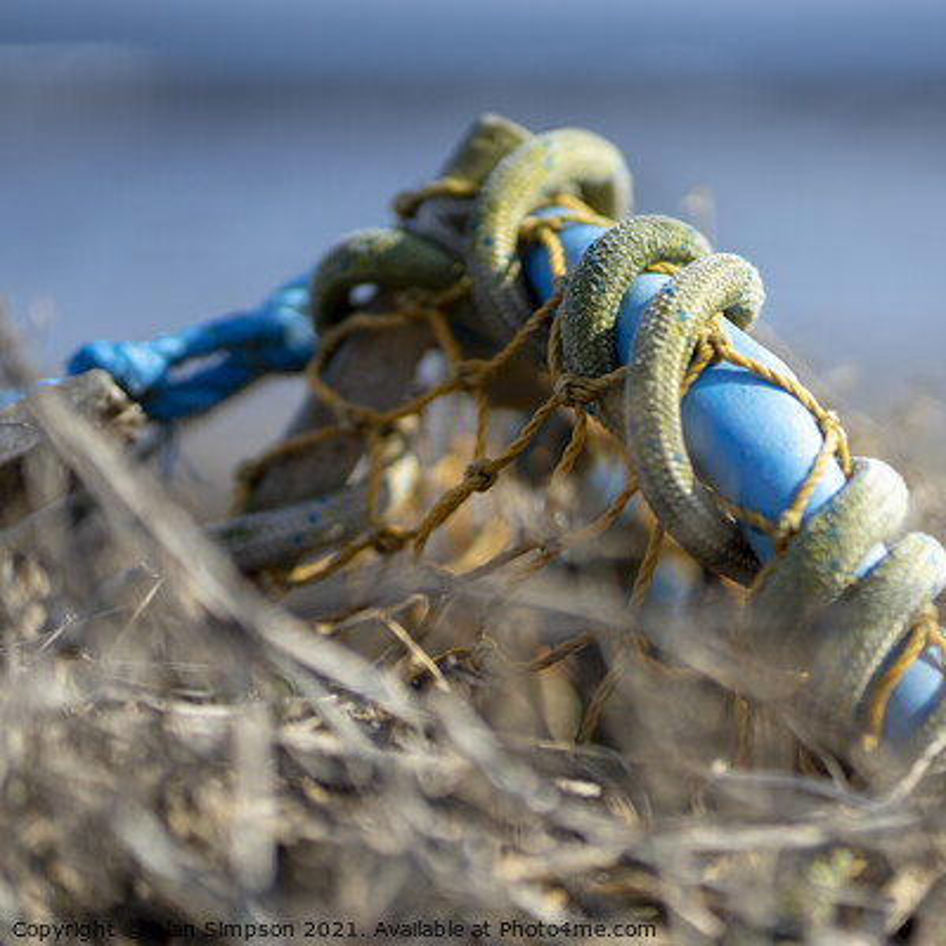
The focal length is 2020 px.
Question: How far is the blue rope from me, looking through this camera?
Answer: Roughly 66 cm

